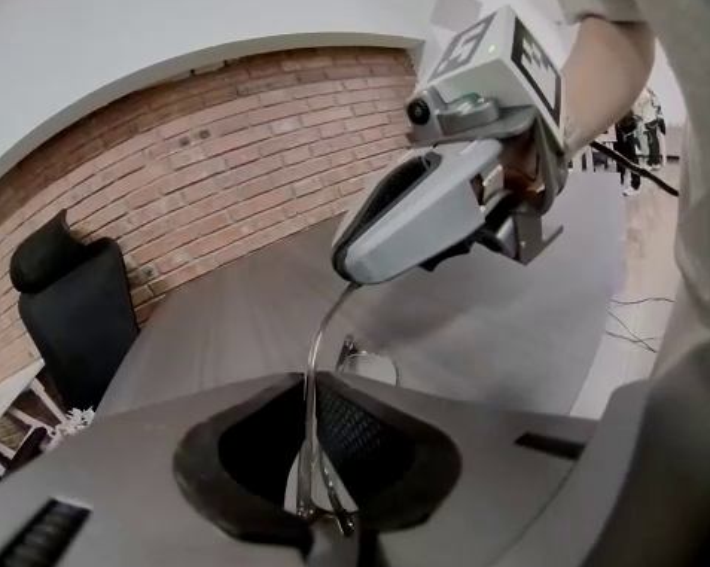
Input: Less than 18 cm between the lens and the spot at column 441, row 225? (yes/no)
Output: Yes.
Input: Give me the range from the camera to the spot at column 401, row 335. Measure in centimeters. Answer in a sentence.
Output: Seen from the camera, the spot at column 401, row 335 lies at a depth of 23.2 cm.
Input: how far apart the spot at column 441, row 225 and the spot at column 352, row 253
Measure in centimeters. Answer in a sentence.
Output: The distance separating the spot at column 441, row 225 and the spot at column 352, row 253 is roughly 4.6 cm.
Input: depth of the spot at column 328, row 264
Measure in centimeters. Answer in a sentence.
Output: The distance from the camera to the spot at column 328, row 264 is 43.8 cm.
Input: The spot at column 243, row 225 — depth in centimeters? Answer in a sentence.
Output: The spot at column 243, row 225 has a depth from the camera of 69.3 cm.
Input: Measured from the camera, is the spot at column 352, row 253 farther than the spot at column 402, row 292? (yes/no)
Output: No.
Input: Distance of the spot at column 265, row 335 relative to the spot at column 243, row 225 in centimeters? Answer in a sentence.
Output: Going straight from the spot at column 243, row 225 to the spot at column 265, row 335 covers 56.4 cm.
